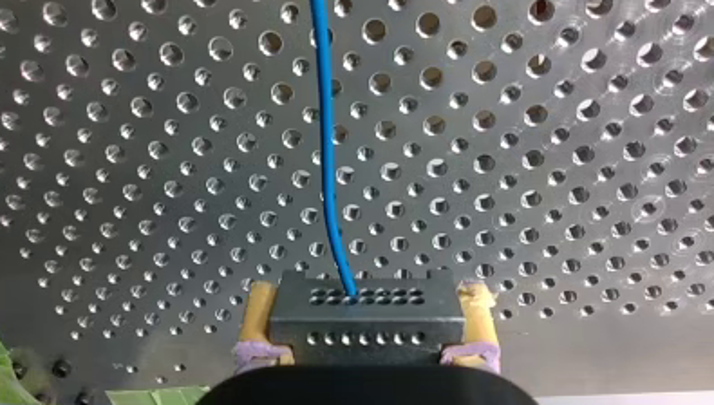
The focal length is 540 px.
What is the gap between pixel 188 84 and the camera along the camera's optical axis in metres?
0.223

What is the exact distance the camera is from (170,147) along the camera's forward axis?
239 mm

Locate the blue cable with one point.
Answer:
(329, 152)

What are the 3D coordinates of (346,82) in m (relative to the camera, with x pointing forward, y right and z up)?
(0.218, -0.004, 0.048)

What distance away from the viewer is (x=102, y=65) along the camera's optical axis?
221 mm

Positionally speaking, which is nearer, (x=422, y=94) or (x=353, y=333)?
(x=353, y=333)

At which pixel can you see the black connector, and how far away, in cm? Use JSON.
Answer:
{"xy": [360, 317], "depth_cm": 11.4}

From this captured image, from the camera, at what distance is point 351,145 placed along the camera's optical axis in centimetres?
23.4

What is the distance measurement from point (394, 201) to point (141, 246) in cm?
12.9

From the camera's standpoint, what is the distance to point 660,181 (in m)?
0.232

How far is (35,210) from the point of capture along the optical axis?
26.1cm

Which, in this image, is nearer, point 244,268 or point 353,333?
point 353,333

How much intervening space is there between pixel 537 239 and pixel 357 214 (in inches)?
3.37

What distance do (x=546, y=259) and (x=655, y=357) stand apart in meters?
0.092

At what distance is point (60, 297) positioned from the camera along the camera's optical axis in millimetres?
292

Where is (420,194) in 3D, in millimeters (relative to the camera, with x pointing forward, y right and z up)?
(246, 29, 4)

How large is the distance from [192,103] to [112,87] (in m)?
0.032

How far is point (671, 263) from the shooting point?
25.4cm
